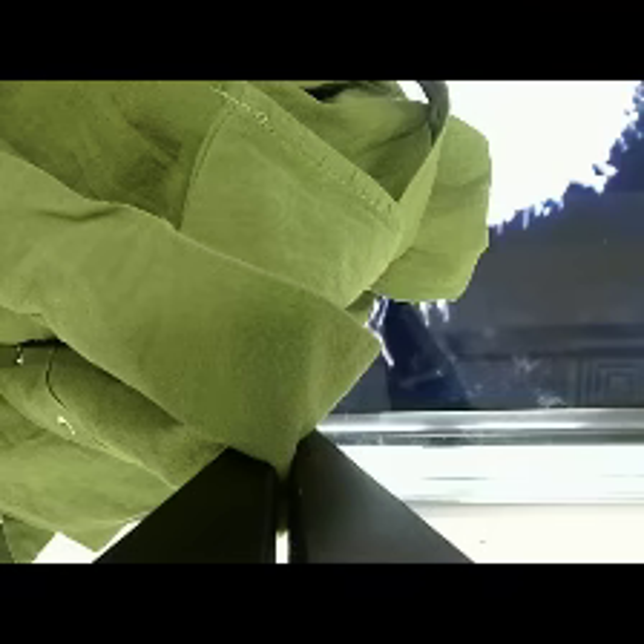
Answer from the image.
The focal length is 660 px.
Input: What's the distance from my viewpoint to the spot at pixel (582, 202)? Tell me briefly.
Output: I'd estimate 33.9 centimeters.
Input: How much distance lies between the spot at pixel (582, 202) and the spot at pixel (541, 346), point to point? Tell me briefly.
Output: Somewhere around 8.0 centimeters.
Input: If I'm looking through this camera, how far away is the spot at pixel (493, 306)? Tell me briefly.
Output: 36.6 centimeters or so.
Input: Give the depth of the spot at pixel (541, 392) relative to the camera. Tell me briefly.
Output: 38.1 centimeters from the camera.
